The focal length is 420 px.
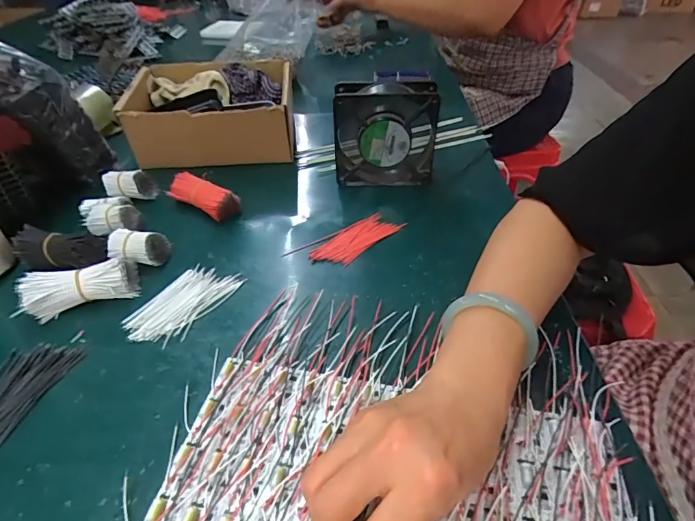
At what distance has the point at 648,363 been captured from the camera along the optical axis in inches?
16.08

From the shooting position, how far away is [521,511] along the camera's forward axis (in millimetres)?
255

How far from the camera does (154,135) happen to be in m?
0.54

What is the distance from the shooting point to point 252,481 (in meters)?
0.27

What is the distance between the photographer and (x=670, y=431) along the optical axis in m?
0.32

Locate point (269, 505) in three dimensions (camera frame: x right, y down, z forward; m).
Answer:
(-0.049, 0.155, 0.262)

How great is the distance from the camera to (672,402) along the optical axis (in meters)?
0.34

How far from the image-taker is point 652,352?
0.41m

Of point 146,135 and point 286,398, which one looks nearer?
point 286,398

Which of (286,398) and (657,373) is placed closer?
(286,398)

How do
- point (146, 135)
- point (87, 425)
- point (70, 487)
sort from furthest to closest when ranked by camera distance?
1. point (146, 135)
2. point (87, 425)
3. point (70, 487)

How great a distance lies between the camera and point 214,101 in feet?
1.93

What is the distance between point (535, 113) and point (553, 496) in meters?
0.94

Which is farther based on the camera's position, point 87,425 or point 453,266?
point 453,266

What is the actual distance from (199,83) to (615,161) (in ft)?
1.86

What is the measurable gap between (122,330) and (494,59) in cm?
92.9

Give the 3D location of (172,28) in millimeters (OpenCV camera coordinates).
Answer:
(-507, -675, 1206)

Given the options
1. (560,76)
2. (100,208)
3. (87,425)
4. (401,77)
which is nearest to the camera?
(87,425)

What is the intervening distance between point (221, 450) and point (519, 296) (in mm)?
242

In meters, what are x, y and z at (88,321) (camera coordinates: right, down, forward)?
(-0.238, 0.056, 0.381)

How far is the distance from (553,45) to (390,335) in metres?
0.86

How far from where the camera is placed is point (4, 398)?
12.56 inches

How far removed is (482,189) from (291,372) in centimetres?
32.5
